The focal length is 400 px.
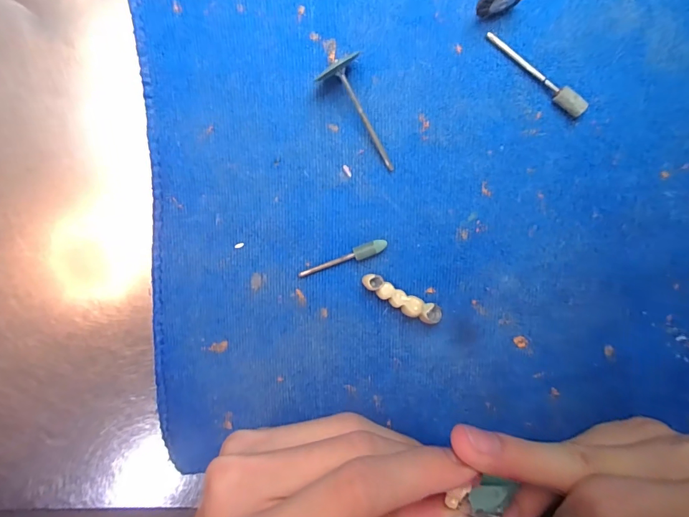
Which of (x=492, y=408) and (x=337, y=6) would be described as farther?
(x=492, y=408)

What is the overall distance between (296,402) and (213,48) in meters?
0.161

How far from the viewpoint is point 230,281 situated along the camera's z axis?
0.182 m

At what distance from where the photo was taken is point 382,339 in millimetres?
186

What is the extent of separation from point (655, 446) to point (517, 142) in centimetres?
13.2

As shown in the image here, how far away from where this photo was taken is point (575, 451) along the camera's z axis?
0.501 ft

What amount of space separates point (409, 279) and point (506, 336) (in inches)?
2.04

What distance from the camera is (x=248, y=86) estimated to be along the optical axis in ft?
0.549

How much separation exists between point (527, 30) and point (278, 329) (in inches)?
6.46

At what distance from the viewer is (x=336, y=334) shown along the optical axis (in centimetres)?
18.6

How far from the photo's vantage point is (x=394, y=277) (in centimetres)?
17.9

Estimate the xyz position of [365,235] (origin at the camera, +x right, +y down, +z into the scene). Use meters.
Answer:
(0.010, -0.010, 0.176)

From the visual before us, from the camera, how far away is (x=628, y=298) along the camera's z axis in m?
0.178

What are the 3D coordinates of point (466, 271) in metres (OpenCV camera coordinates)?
(0.054, 0.006, 0.178)

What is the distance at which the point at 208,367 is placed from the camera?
0.624ft

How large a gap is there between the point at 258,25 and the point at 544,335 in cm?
18.2

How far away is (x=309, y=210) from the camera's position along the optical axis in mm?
176

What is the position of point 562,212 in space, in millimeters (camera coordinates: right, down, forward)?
(94, -20, 172)

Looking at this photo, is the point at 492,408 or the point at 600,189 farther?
the point at 492,408

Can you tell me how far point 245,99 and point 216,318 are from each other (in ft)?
0.323
